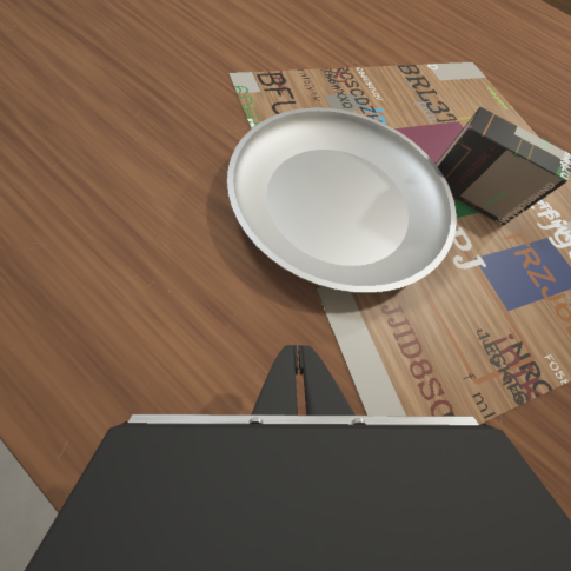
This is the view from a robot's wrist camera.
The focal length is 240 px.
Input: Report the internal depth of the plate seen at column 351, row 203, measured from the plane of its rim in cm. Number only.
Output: 2
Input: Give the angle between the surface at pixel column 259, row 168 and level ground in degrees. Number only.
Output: 23
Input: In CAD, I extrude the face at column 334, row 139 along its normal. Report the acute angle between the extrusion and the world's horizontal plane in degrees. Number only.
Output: 68
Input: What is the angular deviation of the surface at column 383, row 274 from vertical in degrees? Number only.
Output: 63
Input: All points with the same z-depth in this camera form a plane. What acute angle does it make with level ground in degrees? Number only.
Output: 27
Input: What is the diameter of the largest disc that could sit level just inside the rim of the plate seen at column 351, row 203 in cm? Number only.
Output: 19
